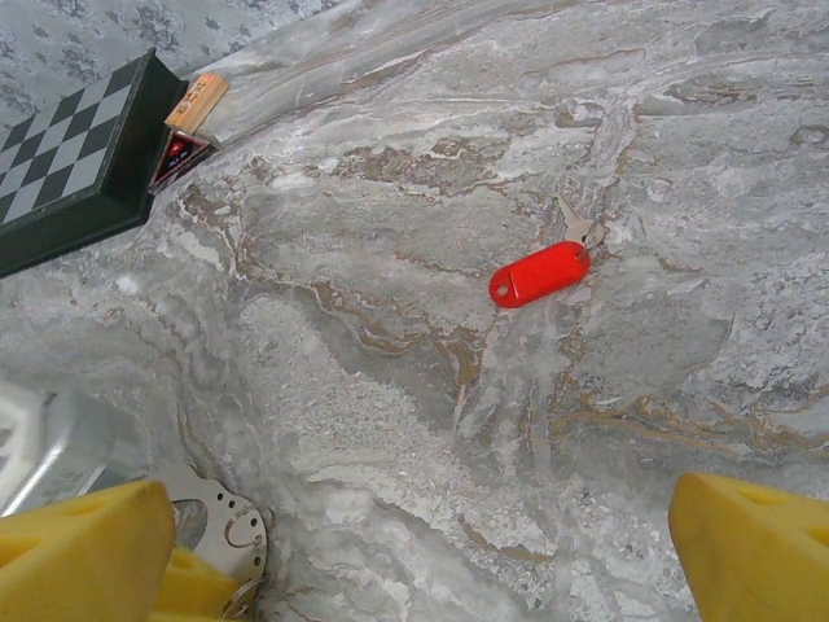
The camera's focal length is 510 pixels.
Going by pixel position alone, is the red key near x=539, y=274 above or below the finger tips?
Above

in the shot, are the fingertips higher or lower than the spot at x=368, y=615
Higher

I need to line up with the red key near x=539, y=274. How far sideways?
Right: 0.057 m

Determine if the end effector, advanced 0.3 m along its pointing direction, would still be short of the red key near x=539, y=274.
No

